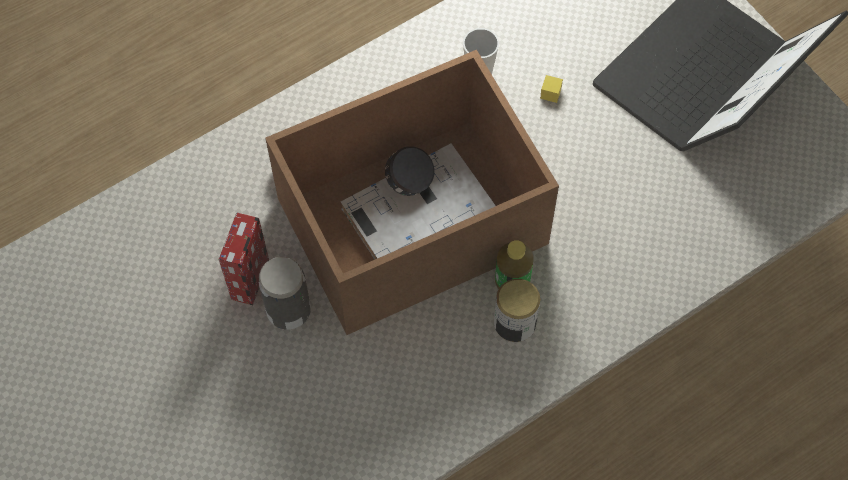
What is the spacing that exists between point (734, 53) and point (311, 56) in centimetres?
118.5

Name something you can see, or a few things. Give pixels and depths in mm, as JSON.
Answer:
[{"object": "block", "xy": [551, 88], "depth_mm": 2613}, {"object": "can", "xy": [409, 171], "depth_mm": 2482}]

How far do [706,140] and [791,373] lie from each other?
0.820 meters

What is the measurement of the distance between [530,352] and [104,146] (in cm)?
140.1

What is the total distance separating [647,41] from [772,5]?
0.979m

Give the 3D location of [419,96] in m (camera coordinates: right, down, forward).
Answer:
(-0.008, -0.252, 2.449)

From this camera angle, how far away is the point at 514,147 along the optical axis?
241.5 cm

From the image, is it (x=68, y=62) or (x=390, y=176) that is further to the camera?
(x=68, y=62)

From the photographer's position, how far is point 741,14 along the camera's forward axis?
271.1 centimetres

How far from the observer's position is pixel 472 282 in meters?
2.474

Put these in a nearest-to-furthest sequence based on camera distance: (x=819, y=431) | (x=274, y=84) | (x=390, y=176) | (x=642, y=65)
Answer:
(x=390, y=176), (x=642, y=65), (x=819, y=431), (x=274, y=84)

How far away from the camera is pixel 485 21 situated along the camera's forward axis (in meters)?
2.721

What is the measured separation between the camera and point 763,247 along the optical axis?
8.210 ft

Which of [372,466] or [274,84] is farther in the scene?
[274,84]

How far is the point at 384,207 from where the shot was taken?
8.221 feet

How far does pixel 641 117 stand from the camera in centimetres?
260.9

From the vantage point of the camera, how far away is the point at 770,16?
3513 millimetres

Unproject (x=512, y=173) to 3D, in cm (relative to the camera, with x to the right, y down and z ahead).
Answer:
(15.8, -11.9, 249.3)
